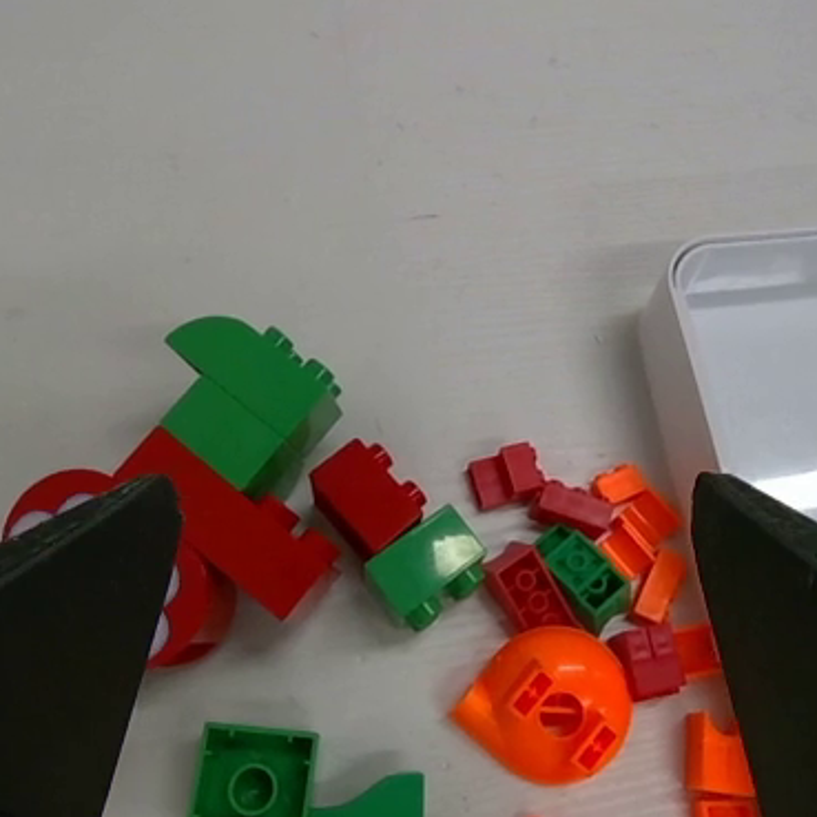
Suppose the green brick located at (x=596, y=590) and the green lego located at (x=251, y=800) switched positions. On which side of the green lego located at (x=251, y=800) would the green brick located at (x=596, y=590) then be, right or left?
left
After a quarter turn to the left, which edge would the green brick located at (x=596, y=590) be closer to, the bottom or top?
top
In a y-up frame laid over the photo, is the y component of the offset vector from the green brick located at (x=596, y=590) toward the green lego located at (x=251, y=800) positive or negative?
negative
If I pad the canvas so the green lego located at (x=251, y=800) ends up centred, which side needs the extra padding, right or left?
left
